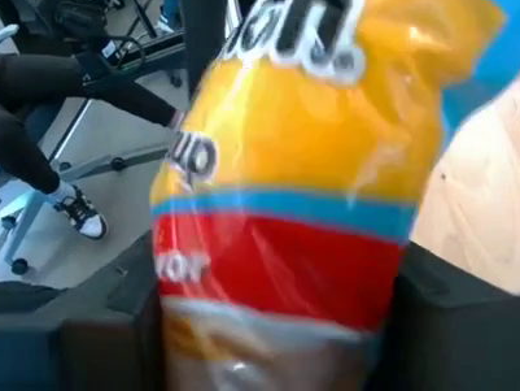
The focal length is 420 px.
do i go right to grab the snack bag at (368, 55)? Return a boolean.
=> True
